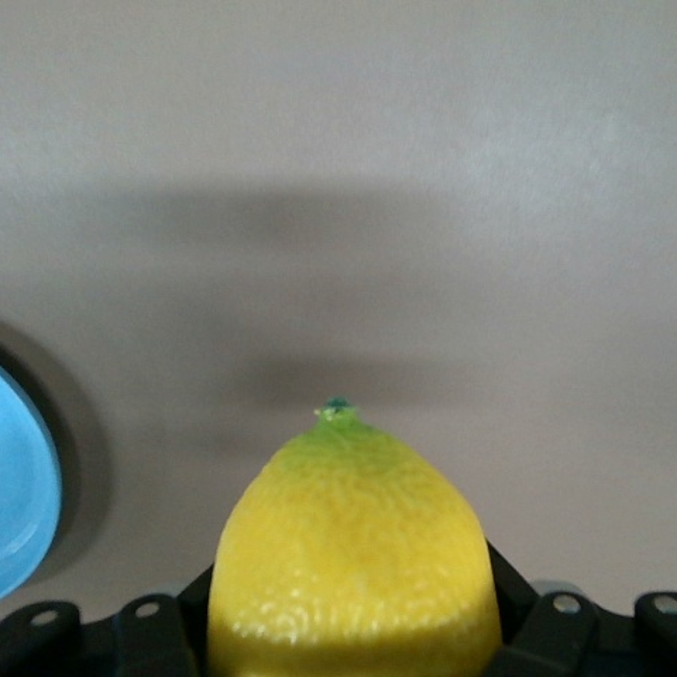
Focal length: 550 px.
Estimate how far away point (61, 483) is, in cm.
32.3
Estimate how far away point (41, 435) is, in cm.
31.1
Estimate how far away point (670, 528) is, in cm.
35.2
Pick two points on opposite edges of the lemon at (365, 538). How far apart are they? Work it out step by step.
Actual size ≈ 5.4 cm
Endpoints: (220, 538), (484, 538)
Apparent size = 484 - 220 = 264 px
